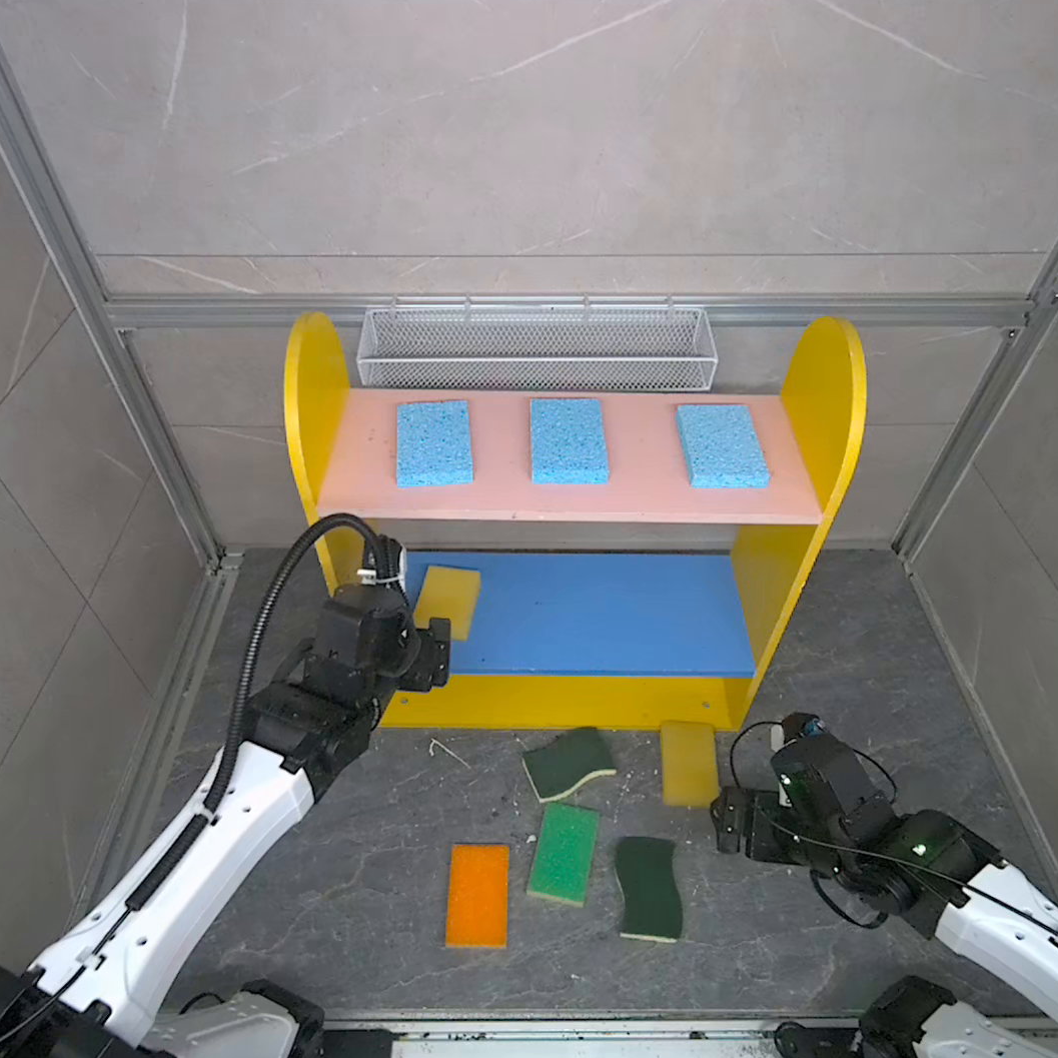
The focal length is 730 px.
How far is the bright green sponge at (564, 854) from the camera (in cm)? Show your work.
Actual size ≈ 11.2 cm
Endpoints: (555, 901), (574, 808)
Size in pixels = √((574 − 555)² + (901 − 808)²) = 95 px
Distance from the camera = focal length × actual size ÷ size in pixels = 730 × 11.2 ÷ 95 = 86.1 cm
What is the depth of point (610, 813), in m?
0.932
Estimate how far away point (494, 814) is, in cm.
93.5
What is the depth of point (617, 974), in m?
0.813
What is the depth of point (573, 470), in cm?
71.6
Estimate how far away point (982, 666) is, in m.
1.107
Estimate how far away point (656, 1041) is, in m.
0.775
